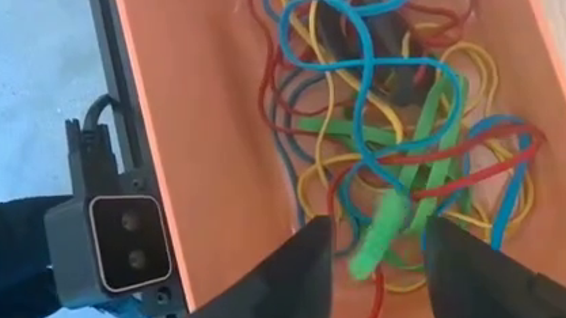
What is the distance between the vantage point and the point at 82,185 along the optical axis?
0.685ft

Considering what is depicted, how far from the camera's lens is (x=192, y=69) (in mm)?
189

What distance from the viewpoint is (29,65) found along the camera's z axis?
3.579 feet

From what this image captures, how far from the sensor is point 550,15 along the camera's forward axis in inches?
7.34

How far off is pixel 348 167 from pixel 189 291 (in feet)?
0.282

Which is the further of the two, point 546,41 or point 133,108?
point 133,108

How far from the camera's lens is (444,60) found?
0.190 meters

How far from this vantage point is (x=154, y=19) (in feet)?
0.579

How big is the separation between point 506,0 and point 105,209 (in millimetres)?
190

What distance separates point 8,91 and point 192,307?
1.153 meters

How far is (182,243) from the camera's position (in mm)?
150

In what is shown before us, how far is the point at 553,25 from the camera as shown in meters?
0.186

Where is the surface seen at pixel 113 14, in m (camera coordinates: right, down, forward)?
(-0.097, -0.084, 0.269)

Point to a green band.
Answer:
[401, 212]

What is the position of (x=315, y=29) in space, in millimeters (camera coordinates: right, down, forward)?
(13, -52, 176)

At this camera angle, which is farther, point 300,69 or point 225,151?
point 300,69

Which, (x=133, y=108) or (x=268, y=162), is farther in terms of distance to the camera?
(x=133, y=108)
